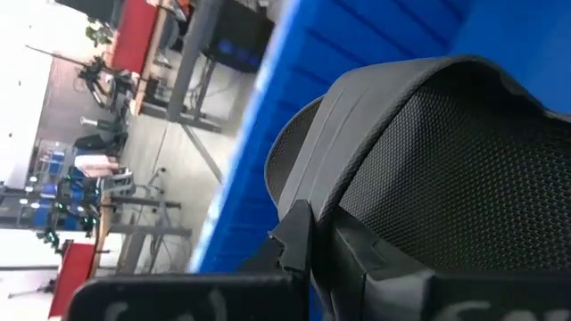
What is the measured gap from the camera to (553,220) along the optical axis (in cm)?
11.0

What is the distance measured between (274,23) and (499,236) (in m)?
2.670

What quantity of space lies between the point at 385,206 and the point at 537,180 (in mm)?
61

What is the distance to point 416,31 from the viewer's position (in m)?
0.295

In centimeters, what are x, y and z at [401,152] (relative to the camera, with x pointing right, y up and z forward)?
(5.6, 0.5, 14.4)

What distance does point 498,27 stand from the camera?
29.1 centimetres

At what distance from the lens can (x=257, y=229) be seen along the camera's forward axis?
299 mm

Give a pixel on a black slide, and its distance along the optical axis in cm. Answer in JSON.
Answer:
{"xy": [464, 160], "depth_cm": 13.0}

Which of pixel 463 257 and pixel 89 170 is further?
pixel 89 170

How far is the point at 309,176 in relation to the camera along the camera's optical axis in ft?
0.372

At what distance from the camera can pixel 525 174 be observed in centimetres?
11.7

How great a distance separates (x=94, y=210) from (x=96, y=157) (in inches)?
46.99

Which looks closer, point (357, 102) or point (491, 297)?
point (491, 297)

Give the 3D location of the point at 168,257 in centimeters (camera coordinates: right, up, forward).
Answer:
(-139.9, -109.8, 335.6)

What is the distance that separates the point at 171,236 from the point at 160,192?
44.07 inches

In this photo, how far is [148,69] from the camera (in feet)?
7.712

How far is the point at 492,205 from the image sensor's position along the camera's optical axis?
0.400ft
